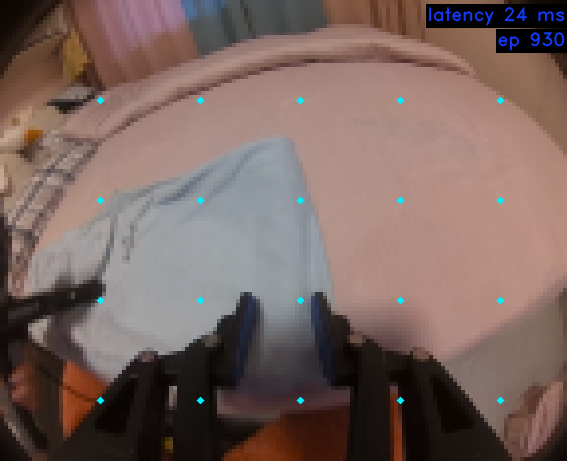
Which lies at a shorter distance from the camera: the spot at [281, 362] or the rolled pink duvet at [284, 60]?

the spot at [281, 362]

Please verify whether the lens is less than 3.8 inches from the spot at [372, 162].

no

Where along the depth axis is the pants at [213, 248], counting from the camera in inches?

roughly 5.7 inches

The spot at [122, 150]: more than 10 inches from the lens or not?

yes

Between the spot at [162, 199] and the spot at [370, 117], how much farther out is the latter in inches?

roughly 1.4 inches

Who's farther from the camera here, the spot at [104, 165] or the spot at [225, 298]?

the spot at [104, 165]

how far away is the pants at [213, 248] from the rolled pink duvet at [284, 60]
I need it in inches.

roughly 23.9 inches

